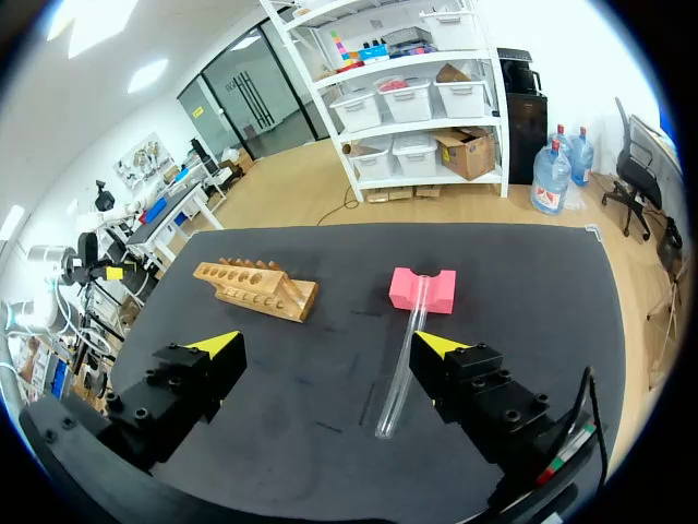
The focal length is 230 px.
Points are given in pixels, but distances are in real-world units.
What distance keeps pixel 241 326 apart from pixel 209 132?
5.19 m

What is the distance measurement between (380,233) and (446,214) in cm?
121.2

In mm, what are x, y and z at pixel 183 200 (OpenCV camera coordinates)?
(-1174, -417, 1491)

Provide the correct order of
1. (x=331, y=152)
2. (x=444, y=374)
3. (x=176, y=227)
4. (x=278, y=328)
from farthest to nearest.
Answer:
1. (x=331, y=152)
2. (x=176, y=227)
3. (x=278, y=328)
4. (x=444, y=374)

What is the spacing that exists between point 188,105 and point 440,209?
5287 mm

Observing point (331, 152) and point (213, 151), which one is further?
point (213, 151)

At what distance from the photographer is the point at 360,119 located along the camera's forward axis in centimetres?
129.5

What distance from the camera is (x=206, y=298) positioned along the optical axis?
1.569 feet

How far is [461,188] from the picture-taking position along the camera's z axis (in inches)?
58.71

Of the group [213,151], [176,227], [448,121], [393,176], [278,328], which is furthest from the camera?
[213,151]

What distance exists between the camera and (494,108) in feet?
3.31

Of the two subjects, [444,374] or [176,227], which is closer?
[444,374]

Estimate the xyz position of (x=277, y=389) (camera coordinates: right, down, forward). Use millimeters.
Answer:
(-79, 190, 277)

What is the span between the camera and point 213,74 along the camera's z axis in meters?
2.79

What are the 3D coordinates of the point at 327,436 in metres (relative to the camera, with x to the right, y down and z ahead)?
(-0.008, 0.218, 0.212)

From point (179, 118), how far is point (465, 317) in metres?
5.84

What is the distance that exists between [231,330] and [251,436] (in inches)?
7.87

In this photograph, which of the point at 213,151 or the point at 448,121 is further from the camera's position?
the point at 213,151

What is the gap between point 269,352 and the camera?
1.061 feet

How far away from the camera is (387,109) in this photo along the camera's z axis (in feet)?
4.43

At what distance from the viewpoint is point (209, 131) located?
394.0 cm

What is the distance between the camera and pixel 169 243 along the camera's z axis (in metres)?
3.20

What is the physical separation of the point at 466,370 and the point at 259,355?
334mm
